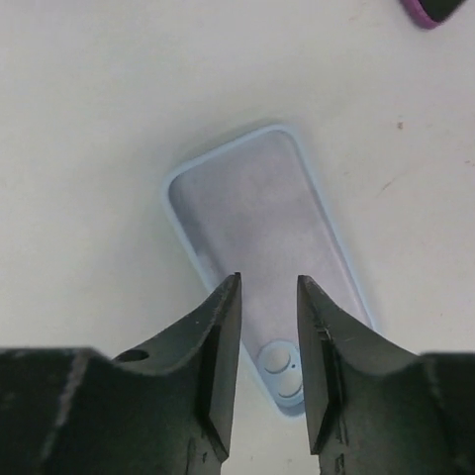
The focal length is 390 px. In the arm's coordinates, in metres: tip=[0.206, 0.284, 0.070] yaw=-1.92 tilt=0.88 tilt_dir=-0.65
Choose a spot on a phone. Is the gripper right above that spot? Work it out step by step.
Phone: at (422, 15)
Going straight down, the gripper lands at: (234, 266)
Offset right in the picture ≈ 0.109 m
Offset up in the picture ≈ 0.139 m
Picture right, in the arm's axes = (cos(yaw), sin(yaw)) = (cos(-1.92), sin(-1.92)) = (-0.342, -0.940)
Picture up, in the arm's axes = (-sin(yaw), cos(yaw)) = (0.940, -0.342)
Move = offset right × picture right + offset up × picture up = 0.109 × (-0.342, -0.940) + 0.139 × (0.940, -0.342) = (0.093, -0.150) m
Goal = tip + move = (0.206, 0.284) + (0.093, -0.150) = (0.299, 0.134) m
Distance to move = √(0.093² + (-0.150)²) = 0.176 m
Lined up (within 0.02 m)? 0.176 ≥ 0.02, so no
